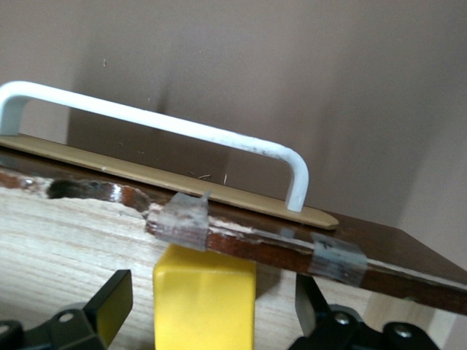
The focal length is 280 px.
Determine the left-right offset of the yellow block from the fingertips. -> About 0.4 cm left.
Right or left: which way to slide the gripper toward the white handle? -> Confirmed: left.
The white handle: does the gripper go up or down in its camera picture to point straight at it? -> Move up in the image.
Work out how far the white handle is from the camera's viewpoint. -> Maybe 14.1 cm.
